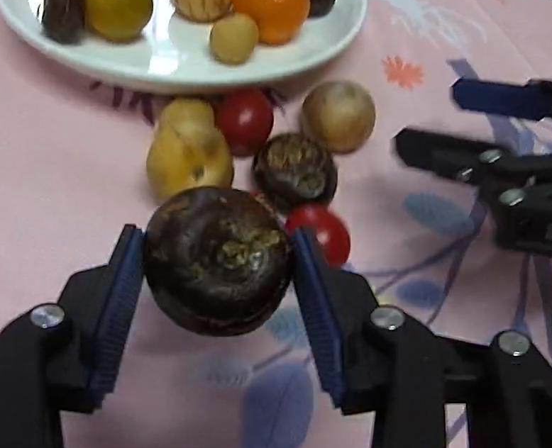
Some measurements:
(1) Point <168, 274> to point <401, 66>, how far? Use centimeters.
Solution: 24.6 cm
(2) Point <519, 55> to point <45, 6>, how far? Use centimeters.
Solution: 38.0 cm
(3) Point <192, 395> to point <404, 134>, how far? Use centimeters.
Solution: 13.8 cm
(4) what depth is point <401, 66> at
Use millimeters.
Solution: 287 mm
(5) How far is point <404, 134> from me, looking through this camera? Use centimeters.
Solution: 18.1 cm
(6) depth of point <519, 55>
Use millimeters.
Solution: 331 mm
